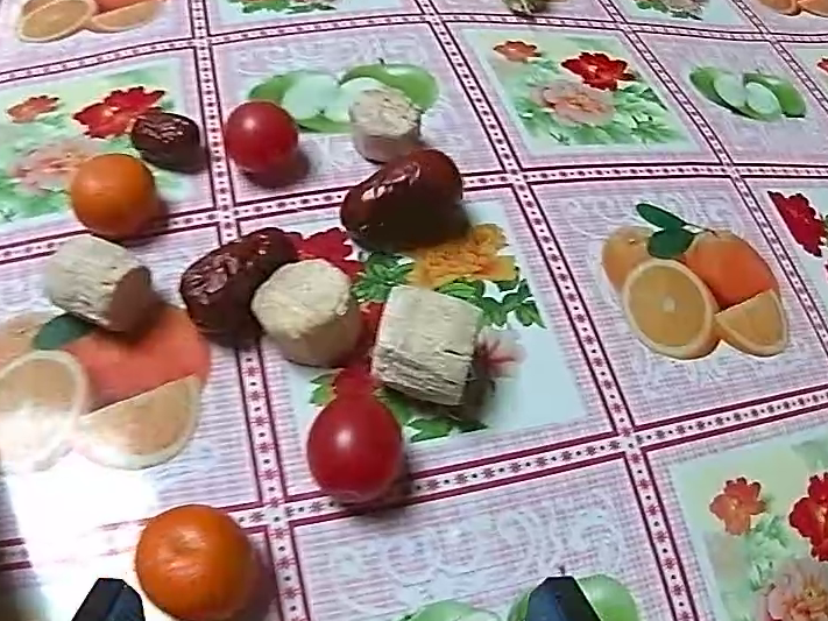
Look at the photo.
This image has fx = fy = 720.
Input: If the image's left-right axis were kept as is, which side of the small orange located at 197,567 would the red tomato located at 353,446 be on: right or left?
Output: right
Input: If a spotlight crossed the photo starting at the left edge, would it light the small orange located at 197,567 before or after lighting the centre?
Output: before
